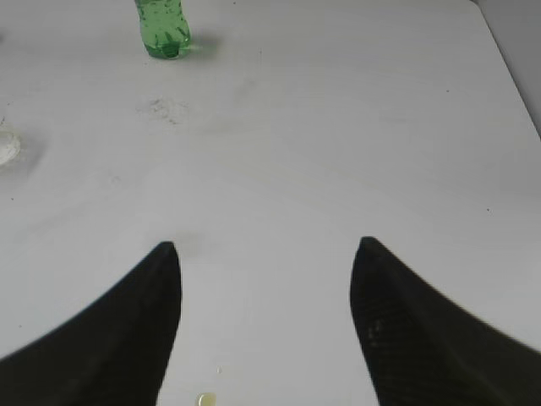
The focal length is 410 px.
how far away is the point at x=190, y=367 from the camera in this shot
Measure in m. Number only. 0.311
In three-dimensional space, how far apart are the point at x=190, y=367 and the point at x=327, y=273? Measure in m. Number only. 0.132
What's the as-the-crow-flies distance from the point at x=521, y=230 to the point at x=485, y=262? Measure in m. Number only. 0.053
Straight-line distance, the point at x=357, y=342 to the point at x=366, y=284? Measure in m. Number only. 0.239
